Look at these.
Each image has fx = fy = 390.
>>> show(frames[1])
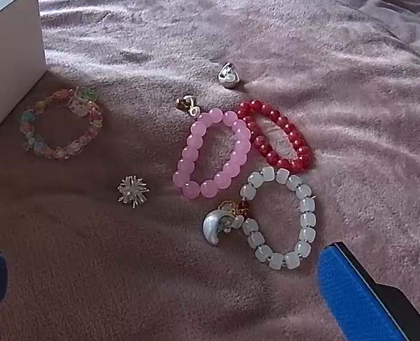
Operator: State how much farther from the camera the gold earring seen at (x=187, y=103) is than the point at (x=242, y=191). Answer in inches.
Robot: It's 2 in farther away.
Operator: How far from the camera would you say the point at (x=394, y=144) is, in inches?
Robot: I'd estimate 12 in.
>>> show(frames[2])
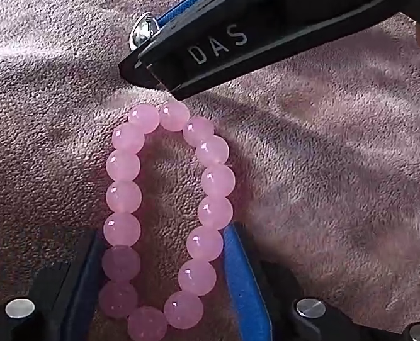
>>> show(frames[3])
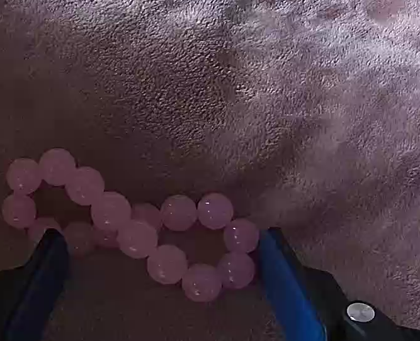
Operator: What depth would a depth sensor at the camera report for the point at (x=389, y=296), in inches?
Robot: 5 in or so.
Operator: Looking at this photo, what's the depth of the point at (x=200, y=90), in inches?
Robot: It's about 5 in away.
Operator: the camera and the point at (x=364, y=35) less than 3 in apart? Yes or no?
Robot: No
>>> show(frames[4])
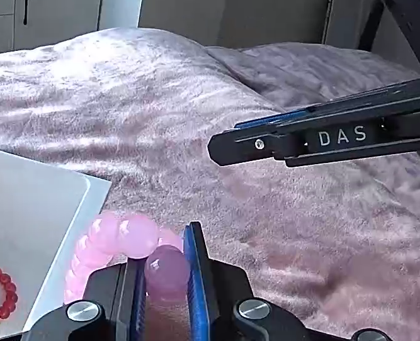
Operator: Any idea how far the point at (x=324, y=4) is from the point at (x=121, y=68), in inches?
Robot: Somewhere around 71 in.
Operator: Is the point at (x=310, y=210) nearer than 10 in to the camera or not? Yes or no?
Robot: No
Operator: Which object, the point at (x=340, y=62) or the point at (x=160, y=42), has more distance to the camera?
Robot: The point at (x=340, y=62) is the farther one.
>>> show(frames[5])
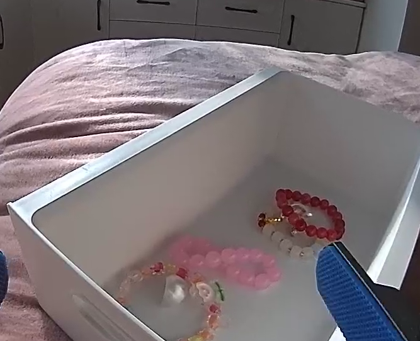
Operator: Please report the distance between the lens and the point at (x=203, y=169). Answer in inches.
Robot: The point at (x=203, y=169) sits about 12 in away.
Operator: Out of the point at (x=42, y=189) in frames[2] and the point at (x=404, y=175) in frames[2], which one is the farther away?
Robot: It's the point at (x=404, y=175) in frames[2].
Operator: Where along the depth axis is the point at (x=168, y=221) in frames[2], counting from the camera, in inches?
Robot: Roughly 5 in from the viewpoint.
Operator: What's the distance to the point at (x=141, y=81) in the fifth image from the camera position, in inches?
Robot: That's 20 in.
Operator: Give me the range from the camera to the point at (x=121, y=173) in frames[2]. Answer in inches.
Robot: About 5 in.
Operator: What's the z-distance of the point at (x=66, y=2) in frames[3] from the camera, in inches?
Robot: Maybe 6 in.
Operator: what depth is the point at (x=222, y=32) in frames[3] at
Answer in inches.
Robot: Estimated at 6 in.
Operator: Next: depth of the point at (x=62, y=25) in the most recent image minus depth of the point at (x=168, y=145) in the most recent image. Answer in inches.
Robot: By about 47 in.
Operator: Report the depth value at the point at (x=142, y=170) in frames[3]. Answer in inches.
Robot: That's 5 in.
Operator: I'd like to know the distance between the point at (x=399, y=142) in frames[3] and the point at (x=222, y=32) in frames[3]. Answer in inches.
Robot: I'd say 3 in.
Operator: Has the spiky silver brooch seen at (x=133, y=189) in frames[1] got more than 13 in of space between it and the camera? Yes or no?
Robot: No
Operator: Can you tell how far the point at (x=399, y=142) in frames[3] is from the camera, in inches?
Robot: 6 in.
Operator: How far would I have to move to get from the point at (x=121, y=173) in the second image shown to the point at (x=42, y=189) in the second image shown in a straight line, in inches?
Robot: Looks like 1 in.
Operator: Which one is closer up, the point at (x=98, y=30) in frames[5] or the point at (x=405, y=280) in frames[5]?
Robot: The point at (x=405, y=280) in frames[5] is in front.
